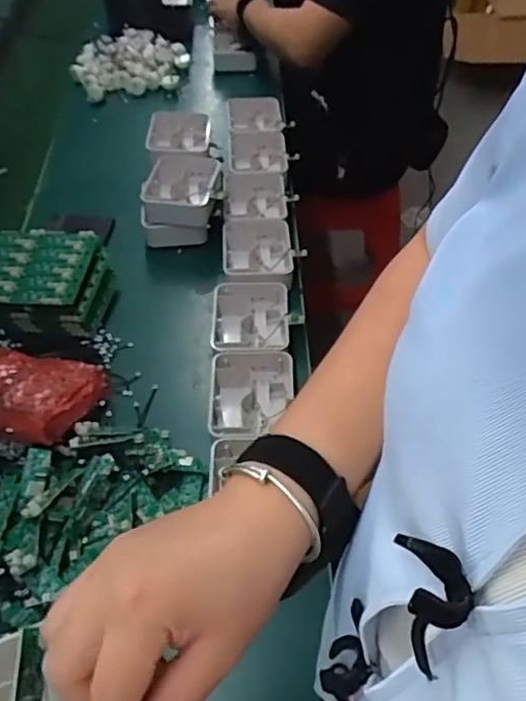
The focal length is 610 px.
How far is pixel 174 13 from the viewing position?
1388mm

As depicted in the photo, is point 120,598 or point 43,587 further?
point 43,587

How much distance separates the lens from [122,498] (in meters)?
0.625

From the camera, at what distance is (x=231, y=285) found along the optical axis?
0.833 m

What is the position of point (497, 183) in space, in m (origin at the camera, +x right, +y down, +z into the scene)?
(0.101, -0.071, 0.257)

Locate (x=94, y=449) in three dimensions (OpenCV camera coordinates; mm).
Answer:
(-184, 109, 670)

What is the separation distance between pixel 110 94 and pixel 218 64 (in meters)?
0.239

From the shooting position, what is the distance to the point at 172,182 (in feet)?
3.072

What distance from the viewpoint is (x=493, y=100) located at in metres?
2.326

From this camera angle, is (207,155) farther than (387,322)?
Yes

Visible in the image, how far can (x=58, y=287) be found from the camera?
0.770 metres

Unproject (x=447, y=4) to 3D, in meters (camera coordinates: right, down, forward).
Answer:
(0.375, -0.702, 1.232)

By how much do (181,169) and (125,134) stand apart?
37.8 cm

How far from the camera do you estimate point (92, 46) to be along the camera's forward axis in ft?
4.303

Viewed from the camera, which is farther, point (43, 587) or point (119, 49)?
point (119, 49)

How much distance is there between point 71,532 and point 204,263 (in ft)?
1.578

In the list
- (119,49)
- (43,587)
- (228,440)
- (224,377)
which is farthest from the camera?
(119,49)

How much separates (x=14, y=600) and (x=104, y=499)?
118mm

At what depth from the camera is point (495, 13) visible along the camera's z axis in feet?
7.609

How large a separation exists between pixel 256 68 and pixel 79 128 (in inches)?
15.21

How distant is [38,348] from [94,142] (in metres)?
0.556

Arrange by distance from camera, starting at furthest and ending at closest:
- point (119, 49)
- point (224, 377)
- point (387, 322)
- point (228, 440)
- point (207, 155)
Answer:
1. point (119, 49)
2. point (207, 155)
3. point (224, 377)
4. point (228, 440)
5. point (387, 322)

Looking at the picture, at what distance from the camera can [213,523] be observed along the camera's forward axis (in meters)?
0.296
